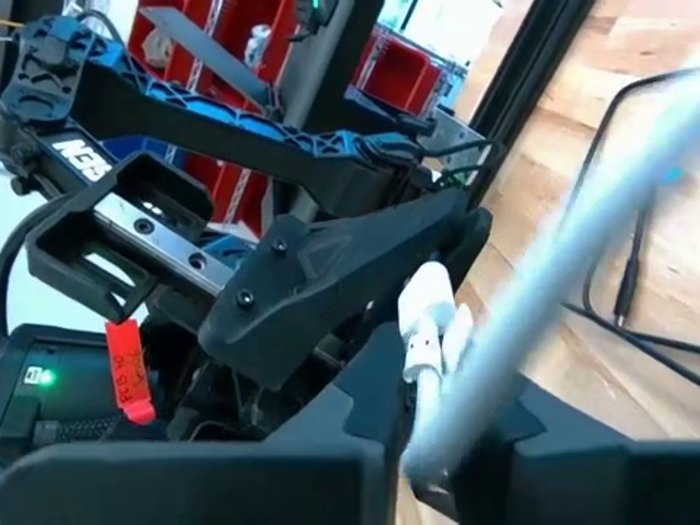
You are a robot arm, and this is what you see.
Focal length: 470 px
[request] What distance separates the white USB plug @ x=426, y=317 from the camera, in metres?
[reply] 0.101 metres.
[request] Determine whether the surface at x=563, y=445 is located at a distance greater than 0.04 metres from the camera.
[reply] Yes.
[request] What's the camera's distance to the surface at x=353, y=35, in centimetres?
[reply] 73.7 centimetres.
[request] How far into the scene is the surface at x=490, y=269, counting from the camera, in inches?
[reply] 17.4 inches.
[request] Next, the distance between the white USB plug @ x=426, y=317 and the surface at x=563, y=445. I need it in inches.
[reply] 1.9 inches.
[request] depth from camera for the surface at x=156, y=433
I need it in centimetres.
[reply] 18.7 centimetres.
